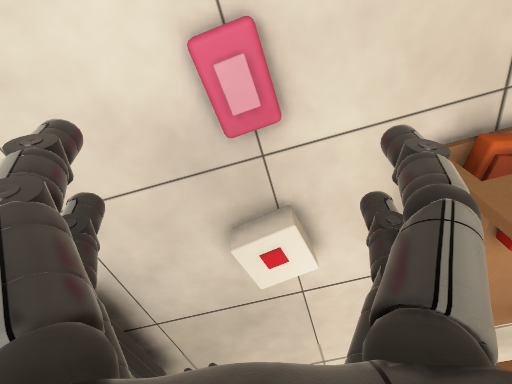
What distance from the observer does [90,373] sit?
40 mm

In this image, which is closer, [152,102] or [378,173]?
[152,102]

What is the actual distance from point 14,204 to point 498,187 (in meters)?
0.369

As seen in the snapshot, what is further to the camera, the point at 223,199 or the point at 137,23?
the point at 223,199

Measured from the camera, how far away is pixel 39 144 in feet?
0.307

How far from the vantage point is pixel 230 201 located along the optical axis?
15.71 inches

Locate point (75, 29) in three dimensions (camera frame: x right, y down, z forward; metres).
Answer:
(-0.176, -0.158, 0.271)

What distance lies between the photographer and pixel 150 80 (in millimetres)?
301

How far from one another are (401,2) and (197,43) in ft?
0.674

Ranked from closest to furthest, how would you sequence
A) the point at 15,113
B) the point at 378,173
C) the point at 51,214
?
1. the point at 51,214
2. the point at 15,113
3. the point at 378,173

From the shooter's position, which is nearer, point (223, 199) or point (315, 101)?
point (315, 101)

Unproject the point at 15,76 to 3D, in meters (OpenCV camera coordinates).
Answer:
(-0.251, -0.121, 0.291)

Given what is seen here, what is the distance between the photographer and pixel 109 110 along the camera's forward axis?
31.6 cm

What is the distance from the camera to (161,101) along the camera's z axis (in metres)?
0.314

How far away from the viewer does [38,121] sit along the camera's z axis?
0.318m

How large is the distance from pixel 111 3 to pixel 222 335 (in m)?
0.594

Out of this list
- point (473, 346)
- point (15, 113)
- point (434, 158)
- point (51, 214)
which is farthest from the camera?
point (15, 113)

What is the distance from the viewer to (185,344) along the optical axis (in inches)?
23.98

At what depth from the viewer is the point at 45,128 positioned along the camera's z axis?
106 mm

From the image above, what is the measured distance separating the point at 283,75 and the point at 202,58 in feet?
0.294

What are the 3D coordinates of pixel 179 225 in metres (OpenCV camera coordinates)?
(-0.115, 0.050, 0.418)

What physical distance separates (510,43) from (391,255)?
385mm

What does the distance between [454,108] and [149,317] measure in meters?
0.606
